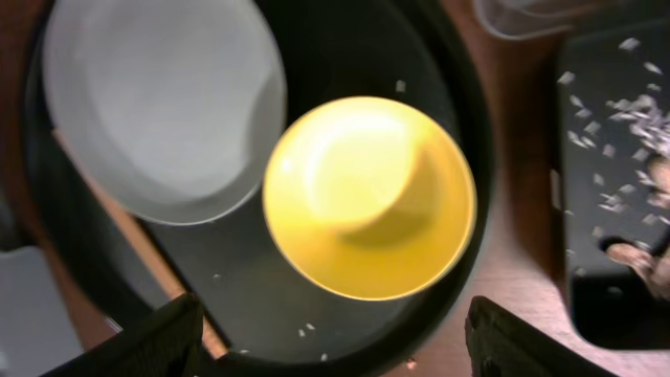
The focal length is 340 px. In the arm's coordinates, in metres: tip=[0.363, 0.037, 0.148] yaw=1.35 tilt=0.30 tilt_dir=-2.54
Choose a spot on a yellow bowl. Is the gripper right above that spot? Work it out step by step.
Yellow bowl: pixel (369, 187)
Spot straight below the gripper: (381, 192)
Error right in the image ~ -0.008 m
Error up in the image ~ 0.003 m
Image right, in the arm's axes = (cos(yaw), sin(yaw)) = (cos(1.35), sin(1.35)) = (0.219, 0.976)
Image up, in the arm's axes = (-sin(yaw), cos(yaw)) = (-0.976, 0.219)
Move = error right * image right + error up * image up = -0.008 * (0.219, 0.976) + 0.003 * (-0.976, 0.219) = (-0.005, -0.007) m
Target = tip + move = (0.363, 0.037) + (-0.005, -0.007) = (0.358, 0.030) m
Length of the move = sqrt((-0.005)**2 + (-0.007)**2) = 0.009 m
Lined up (within 0.02 m)? 0.009 < 0.02, so yes
